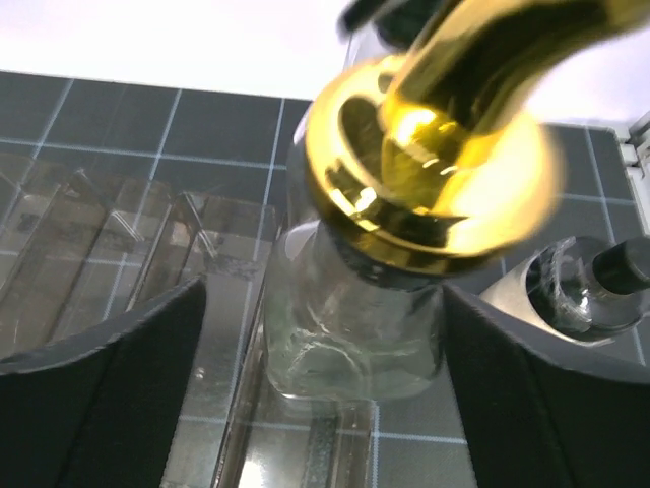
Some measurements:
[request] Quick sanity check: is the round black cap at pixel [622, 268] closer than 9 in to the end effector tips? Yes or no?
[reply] yes
